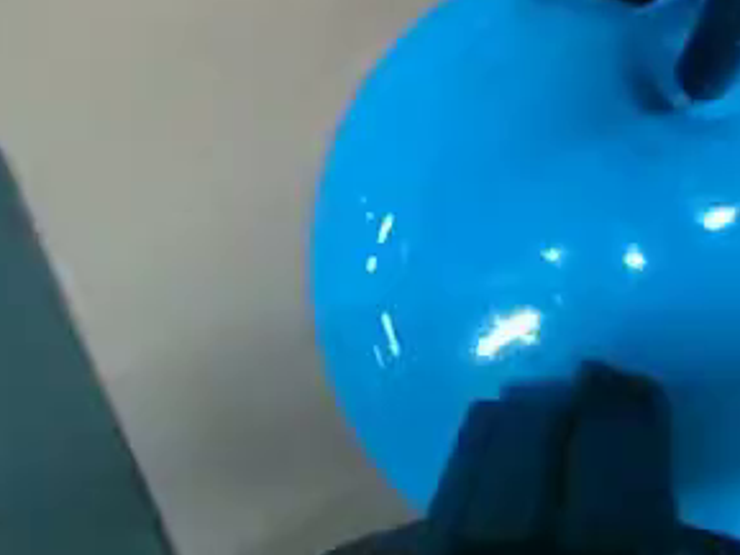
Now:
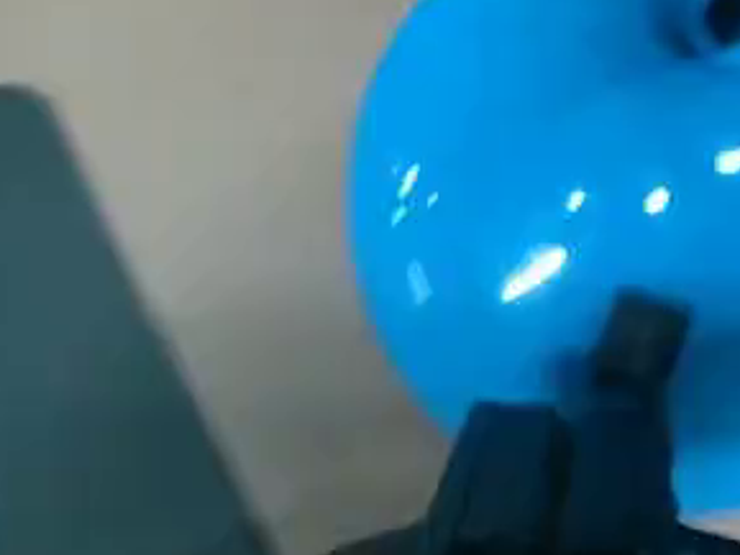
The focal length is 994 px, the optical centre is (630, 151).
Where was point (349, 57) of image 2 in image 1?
[316, 106]
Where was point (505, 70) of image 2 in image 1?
[474, 122]
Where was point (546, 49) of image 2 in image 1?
[517, 101]
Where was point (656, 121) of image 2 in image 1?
[630, 178]
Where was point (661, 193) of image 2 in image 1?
[636, 253]
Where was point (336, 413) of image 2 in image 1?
[289, 478]
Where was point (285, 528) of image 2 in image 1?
out of view
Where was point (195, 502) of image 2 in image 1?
out of view
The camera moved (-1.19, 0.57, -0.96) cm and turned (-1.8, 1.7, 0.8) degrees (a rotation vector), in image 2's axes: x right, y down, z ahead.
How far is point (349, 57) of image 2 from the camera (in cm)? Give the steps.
In image 1: (316, 106)
Lens distortion: small
With the camera's turn undone = (316, 106) rotated by (1.8, -1.7, -0.8) degrees = (282, 79)
Parallax in x = 282 - 349 = -67 px
Pixels from centre = 282 - 630 = -348 px
Depth = (focal length * move right - pixels from centre * move ahead) / parallax = (994 * (-1.19) - (-348) * (-0.96)) / (-67) = (-1182.86 - 334.08) / (-67) = -1516.94 / (-67) = 22.6 cm
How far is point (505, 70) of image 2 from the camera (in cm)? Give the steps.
In image 1: (474, 122)
Lens distortion: small
With the camera's turn undone = (474, 122) rotated by (1.8, -1.7, -0.8) degrees = (443, 93)
Parallax in x = 443 - 505 = -62 px
Pixels from centre = 443 - 630 = -187 px
Depth = (focal length * move right - pixels from centre * move ahead) / parallax = (994 * (-1.19) - (-187) * (-0.96)) / (-62) = (-1182.86 - 179.52) / (-62) = -1362.38 / (-62) = 22.0 cm
